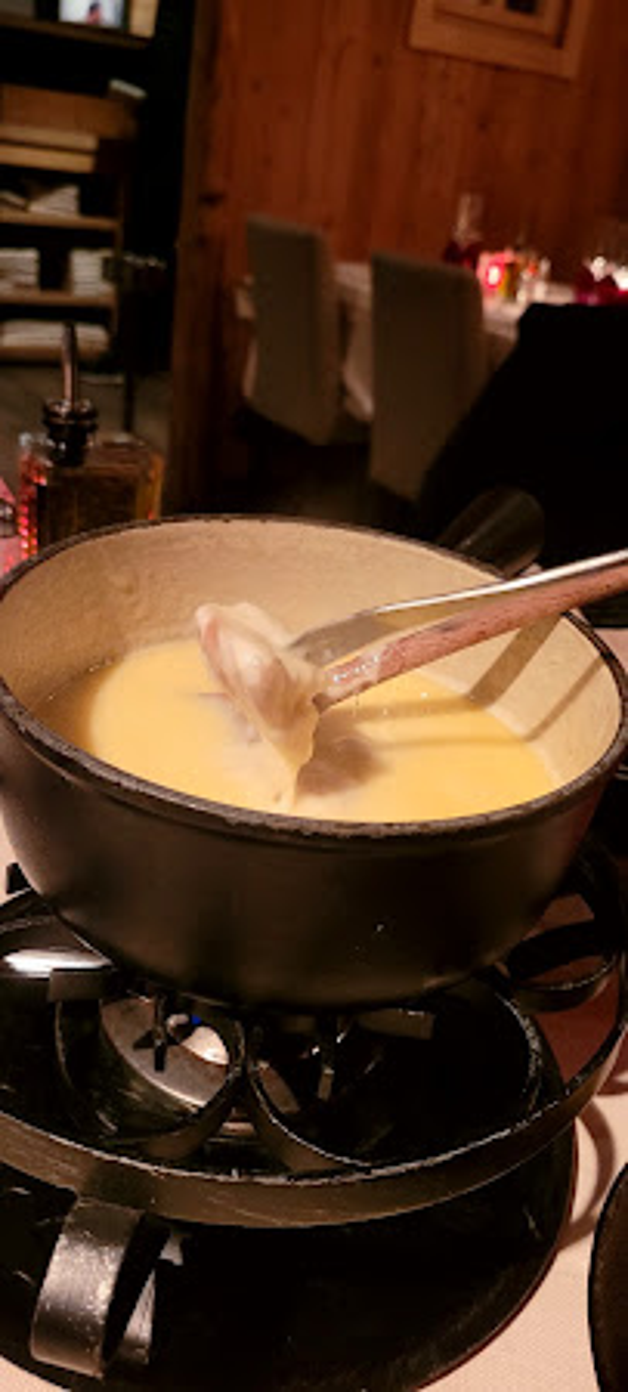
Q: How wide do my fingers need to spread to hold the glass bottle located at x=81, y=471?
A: It's about 7cm across.
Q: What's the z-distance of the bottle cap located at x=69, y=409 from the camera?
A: Approximately 90cm.
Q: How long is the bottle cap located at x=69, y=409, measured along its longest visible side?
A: About 7cm, I think.
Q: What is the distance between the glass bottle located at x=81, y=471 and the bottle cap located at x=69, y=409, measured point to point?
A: I get 4cm.
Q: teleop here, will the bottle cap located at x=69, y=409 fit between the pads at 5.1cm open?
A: yes
